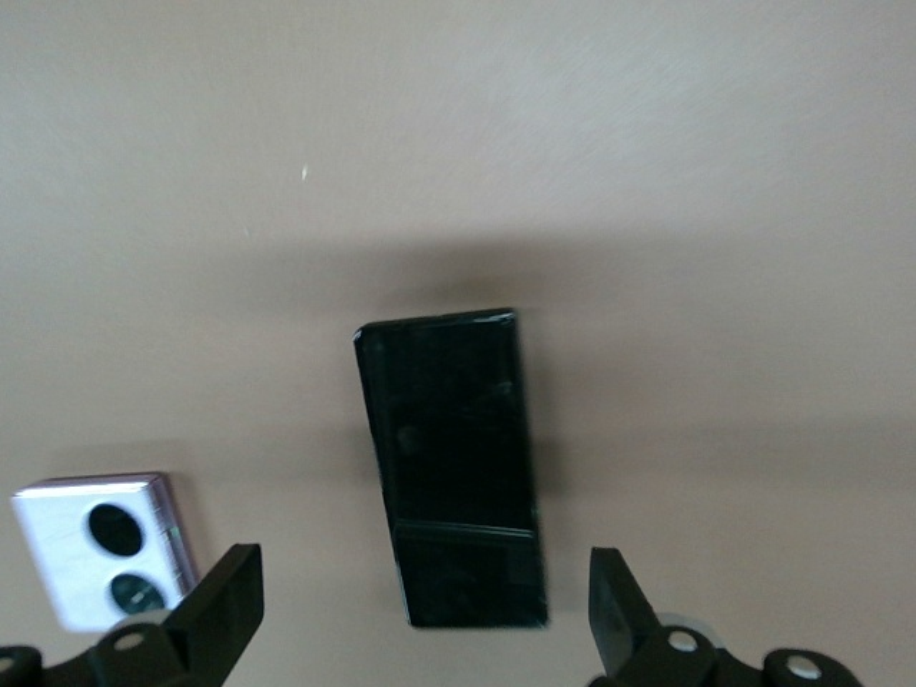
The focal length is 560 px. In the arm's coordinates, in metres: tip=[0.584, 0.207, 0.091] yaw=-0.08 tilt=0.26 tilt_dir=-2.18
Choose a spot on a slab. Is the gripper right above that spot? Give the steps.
Slab: at (451, 458)
Where the gripper would land: (461, 439)
Gap right in the image ≈ -0.004 m
Gap up in the image ≈ -0.008 m
Image right, in the arm's axes = (cos(yaw), sin(yaw)) = (cos(-0.08), sin(-0.08)) = (0.997, -0.080)
Image up, in the arm's axes = (-sin(yaw), cos(yaw)) = (0.080, 0.997)
Move = gap right × image right + gap up × image up = -0.004 × (0.997, -0.080) + (-0.008) × (0.080, 0.997) = (-0.005, -0.008) m
New position = tip + move = (0.584, 0.207) + (-0.005, -0.008) = (0.579, 0.199) m
Distance to move = √((-0.005)² + (-0.008)²) = 0.009 m
Lined up (within 0.02 m)? 0.009 < 0.02, so yes
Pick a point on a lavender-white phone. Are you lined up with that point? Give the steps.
Lavender-white phone: at (105, 553)
Where the gripper would land: (461, 439)
Gap right in the image ≈ -0.185 m
Gap up in the image ≈ -0.072 m
Image right, in the arm's axes = (cos(yaw), sin(yaw)) = (cos(-0.08), sin(-0.08)) = (0.997, -0.080)
Image up, in the arm's axes = (-sin(yaw), cos(yaw)) = (0.080, 0.997)
Move = gap right × image right + gap up × image up = -0.185 × (0.997, -0.080) + (-0.072) × (0.080, 0.997) = (-0.190, -0.057) m
New position = tip + move = (0.584, 0.207) + (-0.190, -0.057) = (0.394, 0.150) m
Distance to move = √((-0.190)² + (-0.057)²) = 0.198 m
Lined up (within 0.02 m)? 0.198 ≥ 0.02, so no
